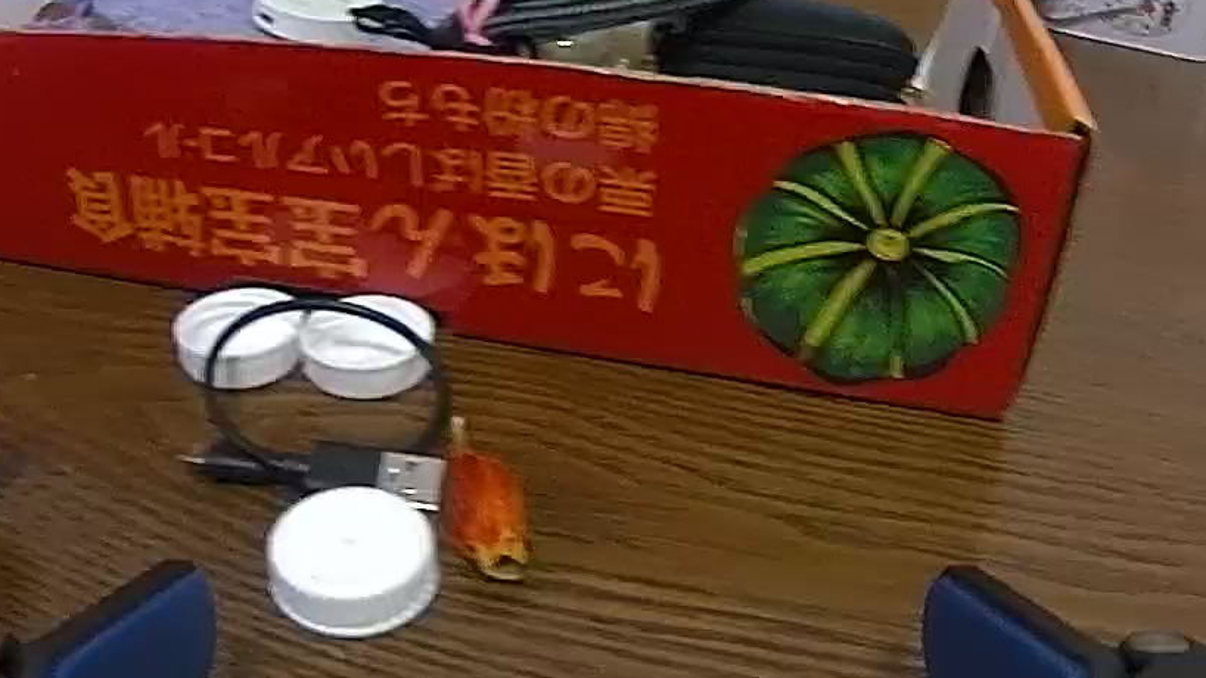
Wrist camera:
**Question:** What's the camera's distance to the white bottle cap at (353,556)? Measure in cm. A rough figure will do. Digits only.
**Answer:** 18

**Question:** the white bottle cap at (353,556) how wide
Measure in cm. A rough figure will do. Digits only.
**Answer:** 3

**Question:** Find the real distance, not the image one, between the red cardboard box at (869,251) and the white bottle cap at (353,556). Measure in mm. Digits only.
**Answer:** 120

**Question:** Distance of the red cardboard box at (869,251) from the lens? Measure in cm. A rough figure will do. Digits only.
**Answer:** 22

